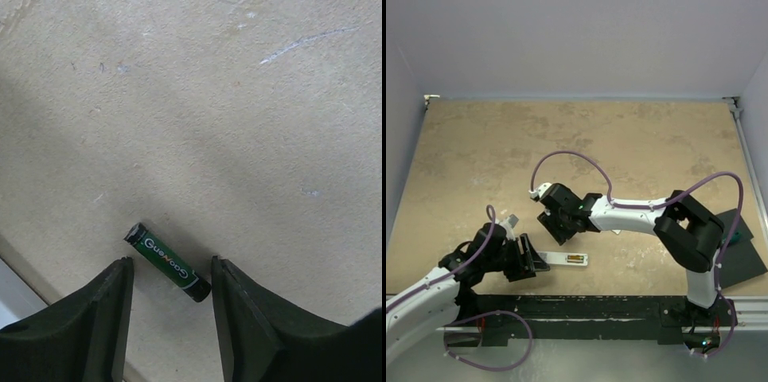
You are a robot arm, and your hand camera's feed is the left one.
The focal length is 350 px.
How far into the scene is the dark battery near (167, 262), counting from the camera, in inches? Roughly is fine.
Answer: 6 inches
